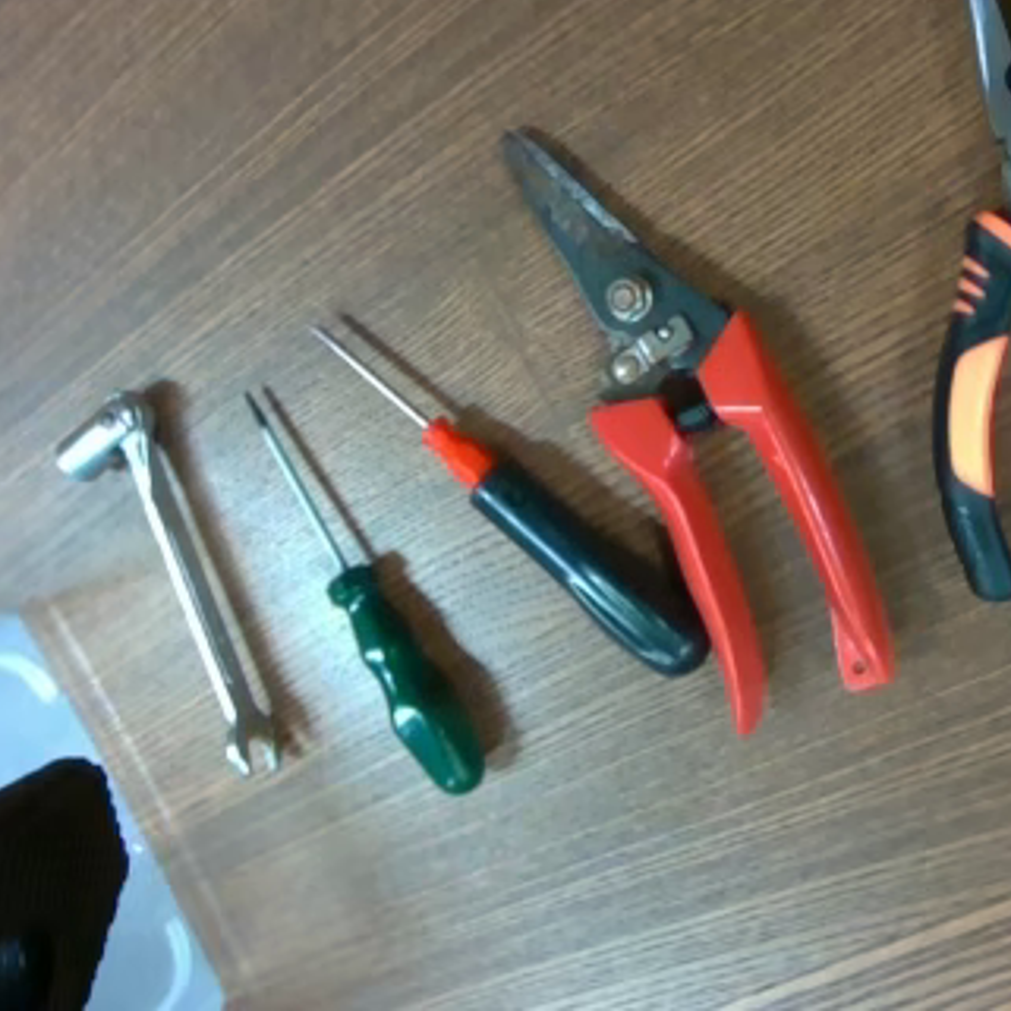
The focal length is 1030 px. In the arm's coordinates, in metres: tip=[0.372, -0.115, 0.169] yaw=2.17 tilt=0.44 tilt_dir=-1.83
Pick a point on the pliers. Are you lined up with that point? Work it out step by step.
Pliers: at (691, 366)
Spot straight below the gripper: (812, 517)
Error right in the picture ≈ -0.032 m
Error up in the picture ≈ 0.036 m
Picture right, in the arm's axes = (cos(yaw), sin(yaw)) = (cos(2.17), sin(2.17)) = (-0.564, 0.826)
Picture up, in the arm's axes = (-sin(yaw), cos(yaw)) = (-0.826, -0.564)
Move = error right × picture right + error up × picture up = -0.032 × (-0.564, 0.826) + 0.036 × (-0.826, -0.564) = (-0.012, -0.047) m
Target = tip + move = (0.372, -0.115) + (-0.012, -0.047) = (0.360, -0.162) m
Distance to move = √((-0.012)² + (-0.047)²) = 0.049 m
Lined up (within 0.02 m)? 0.049 ≥ 0.02, so no
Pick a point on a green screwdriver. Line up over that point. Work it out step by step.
Green screwdriver: at (429, 722)
Spot straight below the gripper: (812, 517)
Error right in the picture ≈ -0.107 m
Error up in the picture ≈ -0.066 m
Picture right, in the arm's axes = (cos(yaw), sin(yaw)) = (cos(2.17), sin(2.17)) = (-0.564, 0.826)
Picture up, in the arm's axes = (-sin(yaw), cos(yaw)) = (-0.826, -0.564)
Move = error right × picture right + error up × picture up = -0.107 × (-0.564, 0.826) + (-0.066) × (-0.826, -0.564) = (0.115, -0.051) m
Target = tip + move = (0.372, -0.115) + (0.115, -0.051) = (0.487, -0.166) m
Distance to move = √(0.115² + (-0.051)²) = 0.126 m
Lined up to begin with (within 0.02 m)? 0.126 ≥ 0.02, so no
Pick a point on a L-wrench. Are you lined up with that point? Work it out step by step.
L-wrench: at (108, 445)
Spot straight below the gripper: (812, 517)
Error right in the picture ≈ -0.225 m
Error up in the picture ≈ 0.009 m
Picture right, in the arm's axes = (cos(yaw), sin(yaw)) = (cos(2.17), sin(2.17)) = (-0.564, 0.826)
Picture up, in the arm's axes = (-sin(yaw), cos(yaw)) = (-0.826, -0.564)
Move = error right × picture right + error up × picture up = -0.225 × (-0.564, 0.826) + 0.009 × (-0.826, -0.564) = (0.119, -0.191) m
Target = tip + move = (0.372, -0.115) + (0.119, -0.191) = (0.491, -0.306) m
Distance to move = √(0.119² + (-0.191)²) = 0.225 m
Lined up (within 0.02 m)? 0.225 ≥ 0.02, so no
